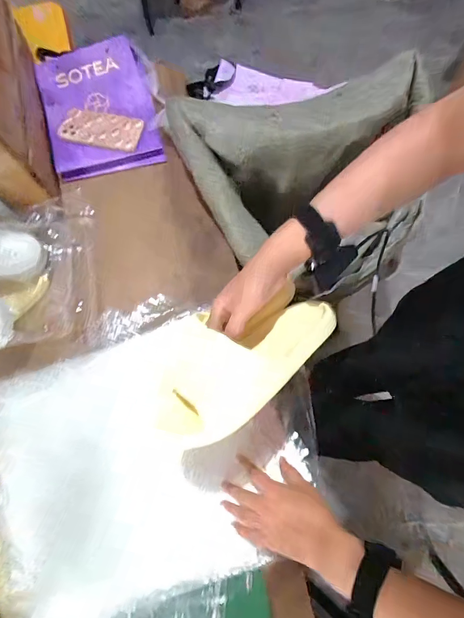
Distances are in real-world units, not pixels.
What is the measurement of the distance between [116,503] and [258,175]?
1.952 feet

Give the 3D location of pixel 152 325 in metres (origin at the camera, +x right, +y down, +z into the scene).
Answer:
(-0.136, 0.029, 0.558)

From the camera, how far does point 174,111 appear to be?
594 mm

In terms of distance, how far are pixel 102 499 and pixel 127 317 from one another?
271 mm

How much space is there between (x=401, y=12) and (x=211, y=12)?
82.2cm

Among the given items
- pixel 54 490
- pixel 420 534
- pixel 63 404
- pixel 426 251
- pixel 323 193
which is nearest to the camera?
pixel 323 193

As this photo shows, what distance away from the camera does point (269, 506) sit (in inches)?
15.32

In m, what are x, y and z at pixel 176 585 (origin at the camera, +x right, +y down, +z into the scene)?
(-0.070, 0.348, 0.410)

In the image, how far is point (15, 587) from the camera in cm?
41.1

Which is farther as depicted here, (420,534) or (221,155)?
(420,534)

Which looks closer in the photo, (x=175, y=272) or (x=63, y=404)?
(x=63, y=404)

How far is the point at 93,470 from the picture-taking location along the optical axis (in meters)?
0.464

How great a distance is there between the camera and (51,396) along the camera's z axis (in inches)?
19.53

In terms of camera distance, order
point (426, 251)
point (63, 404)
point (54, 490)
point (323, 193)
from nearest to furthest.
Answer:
1. point (323, 193)
2. point (54, 490)
3. point (63, 404)
4. point (426, 251)

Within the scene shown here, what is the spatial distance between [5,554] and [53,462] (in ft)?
0.377

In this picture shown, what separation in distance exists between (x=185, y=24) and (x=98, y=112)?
4.206 feet

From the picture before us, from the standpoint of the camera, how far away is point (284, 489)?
398 millimetres

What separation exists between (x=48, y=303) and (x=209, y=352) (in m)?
0.315

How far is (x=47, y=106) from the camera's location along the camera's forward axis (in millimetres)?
651

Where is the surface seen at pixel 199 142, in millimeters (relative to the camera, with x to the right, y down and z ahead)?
(-59, -301, 588)

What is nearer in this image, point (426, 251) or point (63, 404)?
point (63, 404)

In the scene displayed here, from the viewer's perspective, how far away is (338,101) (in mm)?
629

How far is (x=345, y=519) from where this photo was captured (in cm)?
106.9
